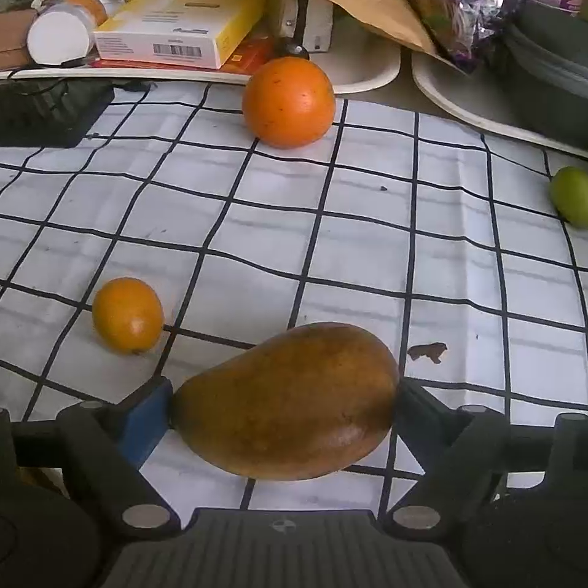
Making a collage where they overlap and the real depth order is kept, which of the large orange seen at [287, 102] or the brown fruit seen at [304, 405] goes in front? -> the brown fruit
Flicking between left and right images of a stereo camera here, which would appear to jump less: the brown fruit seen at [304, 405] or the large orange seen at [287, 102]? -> the large orange
